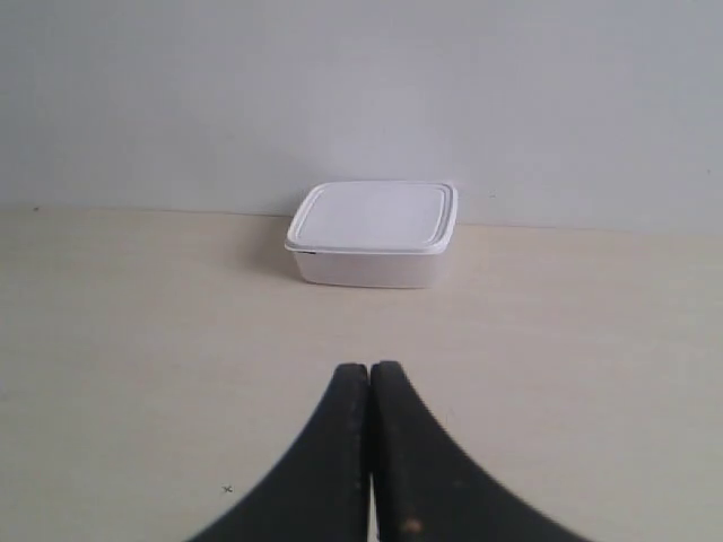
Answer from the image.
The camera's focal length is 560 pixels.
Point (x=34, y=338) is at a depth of 677 mm.
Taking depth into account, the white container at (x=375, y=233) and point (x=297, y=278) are 124 mm apart.
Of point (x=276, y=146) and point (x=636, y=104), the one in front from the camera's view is point (x=636, y=104).
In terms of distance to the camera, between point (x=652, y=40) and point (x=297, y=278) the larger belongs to point (x=297, y=278).
